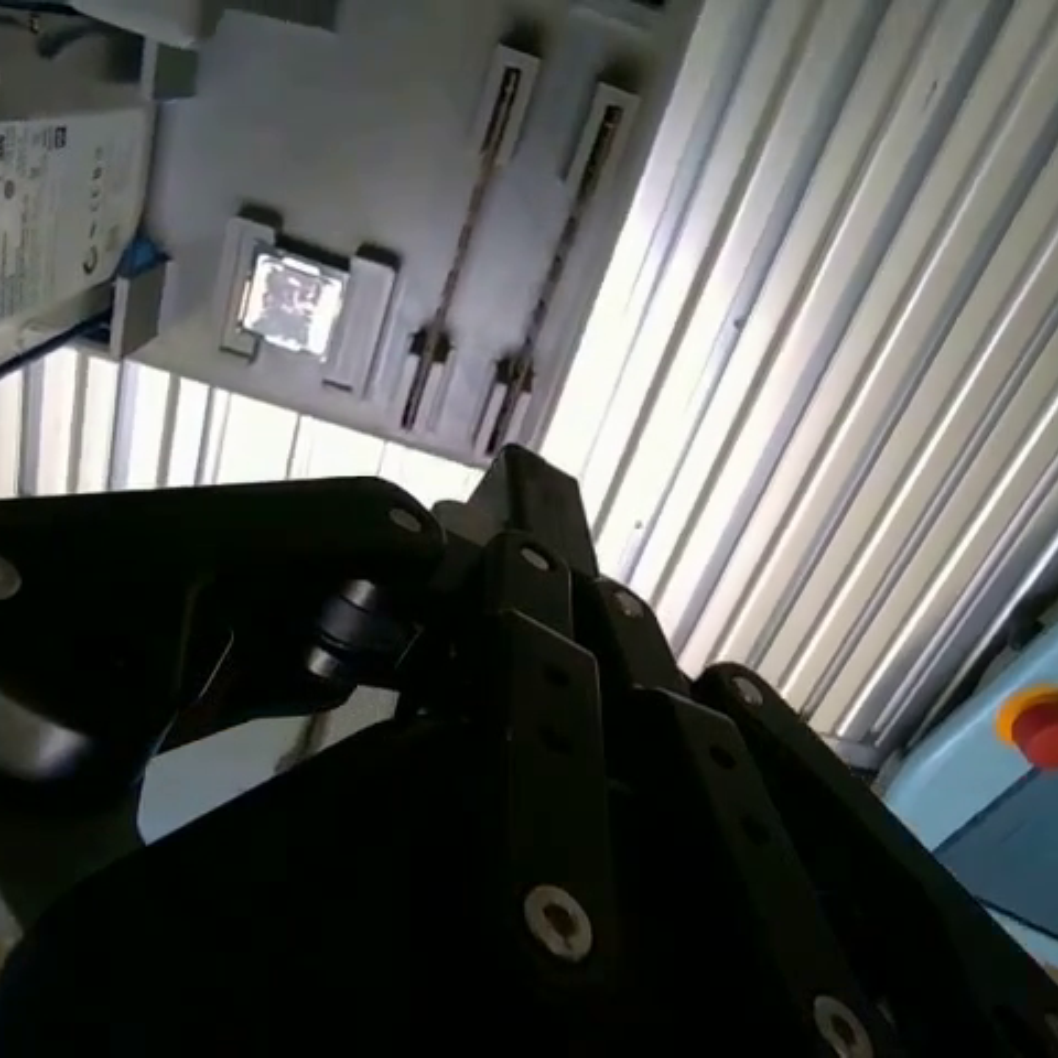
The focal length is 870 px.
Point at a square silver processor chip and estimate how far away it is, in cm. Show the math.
Position in the image: (294, 296)
Endpoints: (246, 287), (338, 318)
Span in pixels = √((338 − 246)² + (318 − 287)²) = 97 px
Actual span ≈ 3.7 cm
Distance from the camera = focal length × actual span / span in pixels = 870 × 3.7 / 97 = 33.2 cm
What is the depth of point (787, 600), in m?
0.415
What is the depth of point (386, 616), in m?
0.108
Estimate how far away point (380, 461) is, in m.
0.387
